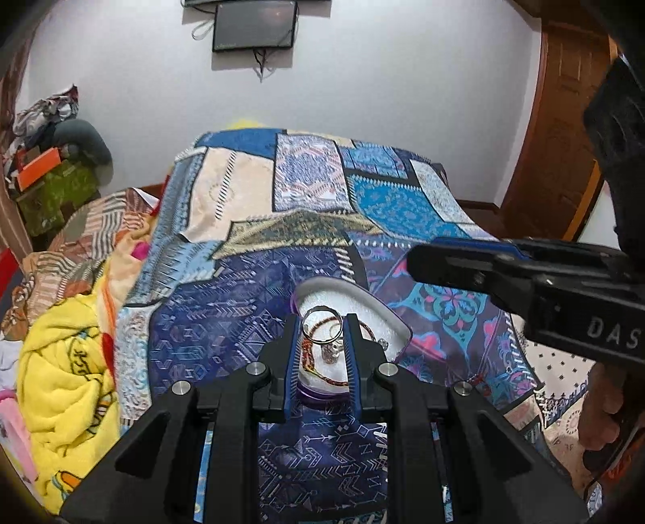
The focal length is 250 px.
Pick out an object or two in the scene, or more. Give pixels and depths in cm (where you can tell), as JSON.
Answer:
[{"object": "braided red-brown bracelet", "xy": [323, 377]}, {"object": "purple heart-shaped jewelry box", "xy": [397, 323], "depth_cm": 19.2}, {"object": "patchwork bedspread", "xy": [323, 194], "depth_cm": 53.2}, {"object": "wooden door", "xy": [564, 133]}, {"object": "silver bangle", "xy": [323, 325]}, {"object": "yellow blanket", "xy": [69, 387]}]

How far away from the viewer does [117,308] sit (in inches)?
9.68

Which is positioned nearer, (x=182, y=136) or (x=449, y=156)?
(x=182, y=136)

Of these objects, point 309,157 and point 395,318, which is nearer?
point 395,318

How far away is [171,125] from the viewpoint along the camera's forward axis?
1021 millimetres

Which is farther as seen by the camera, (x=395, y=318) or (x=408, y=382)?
(x=395, y=318)

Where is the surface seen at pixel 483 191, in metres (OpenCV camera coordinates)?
(1.406, -0.601, 1.781)

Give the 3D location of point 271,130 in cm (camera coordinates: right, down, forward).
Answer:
(-15.2, -37.6, 63.9)

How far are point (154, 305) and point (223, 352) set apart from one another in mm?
112

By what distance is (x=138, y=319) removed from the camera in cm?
19.4

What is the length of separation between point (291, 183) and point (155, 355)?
458 millimetres

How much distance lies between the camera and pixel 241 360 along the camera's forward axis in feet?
0.546

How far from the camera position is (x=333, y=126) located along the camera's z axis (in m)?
1.263

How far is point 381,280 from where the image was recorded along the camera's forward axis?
24.8 cm

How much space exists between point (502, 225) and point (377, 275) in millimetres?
2158

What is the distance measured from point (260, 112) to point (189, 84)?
1.443ft

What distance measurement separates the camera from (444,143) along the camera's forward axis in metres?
1.432

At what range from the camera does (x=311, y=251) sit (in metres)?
0.262
